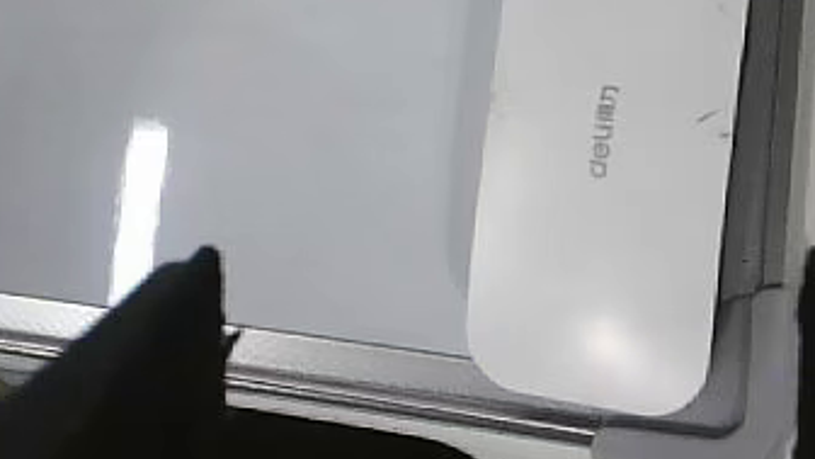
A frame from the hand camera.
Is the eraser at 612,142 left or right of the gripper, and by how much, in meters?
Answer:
Right: 0.030 meters
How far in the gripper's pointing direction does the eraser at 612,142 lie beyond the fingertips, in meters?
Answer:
0.163 meters
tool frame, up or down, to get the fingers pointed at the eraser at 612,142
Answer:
Down
